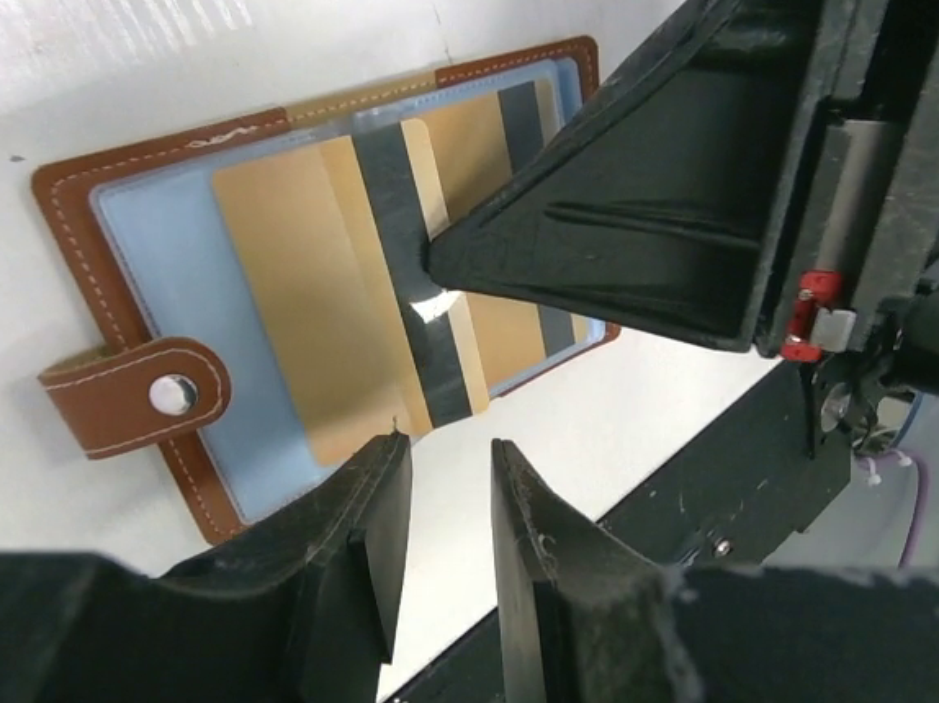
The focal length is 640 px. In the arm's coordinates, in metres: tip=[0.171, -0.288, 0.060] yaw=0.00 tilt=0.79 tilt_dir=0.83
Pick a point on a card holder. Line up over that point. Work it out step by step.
Card holder: pixel (113, 385)
Going straight down, the gripper lands at: (361, 392)
Offset right in the image ~ -0.063 m
Offset up in the image ~ 0.018 m
Image right, in the arm's axes = (cos(yaw), sin(yaw)) = (cos(0.00), sin(0.00)) = (1.000, 0.000)
Image up, in the arm's axes = (-sin(yaw), cos(yaw)) = (0.000, 1.000)
Move = offset right * image right + offset up * image up = -0.063 * (1.000, 0.000) + 0.018 * (0.000, 1.000) = (-0.063, 0.018) m
Target = tip + move = (0.171, -0.288) + (-0.063, 0.018) = (0.108, -0.270) m
Length of the move = sqrt((-0.063)**2 + 0.018**2) = 0.066 m
Already lined up (within 0.02 m)? 0.066 >= 0.02, so no
